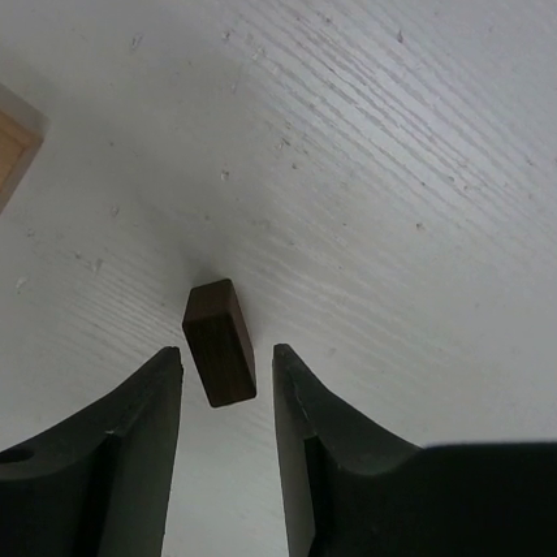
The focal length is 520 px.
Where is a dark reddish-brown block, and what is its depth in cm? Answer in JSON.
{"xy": [214, 324], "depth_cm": 14.6}
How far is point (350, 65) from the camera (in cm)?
14.9
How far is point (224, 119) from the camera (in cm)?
15.4
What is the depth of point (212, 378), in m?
0.151
